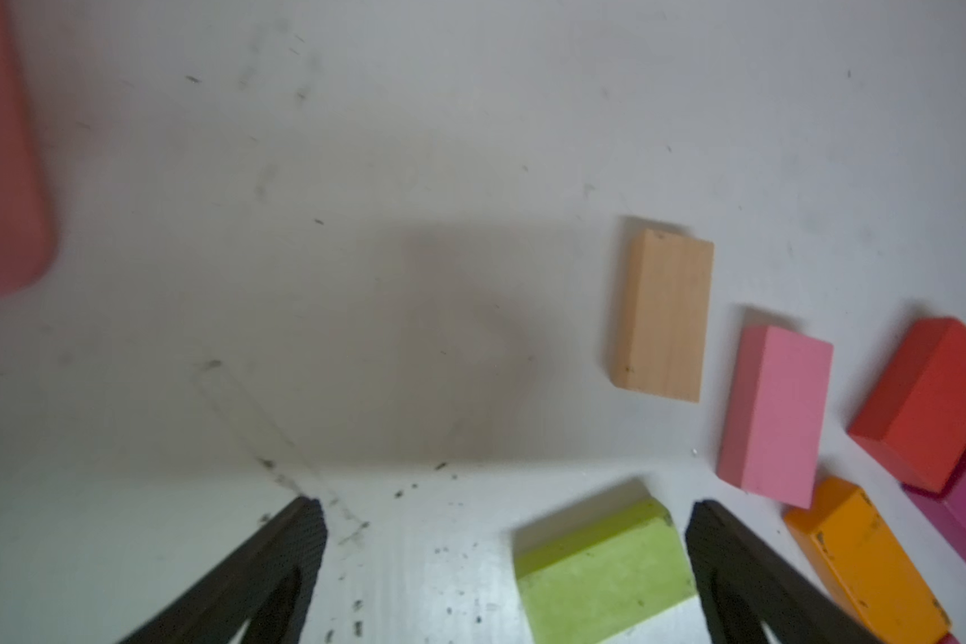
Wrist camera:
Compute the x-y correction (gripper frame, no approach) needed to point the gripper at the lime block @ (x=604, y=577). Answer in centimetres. Move the gripper 3.4 cm to the right and 5.4 cm down.
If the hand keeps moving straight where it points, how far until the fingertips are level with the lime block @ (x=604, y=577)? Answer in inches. 0.6 in forward.
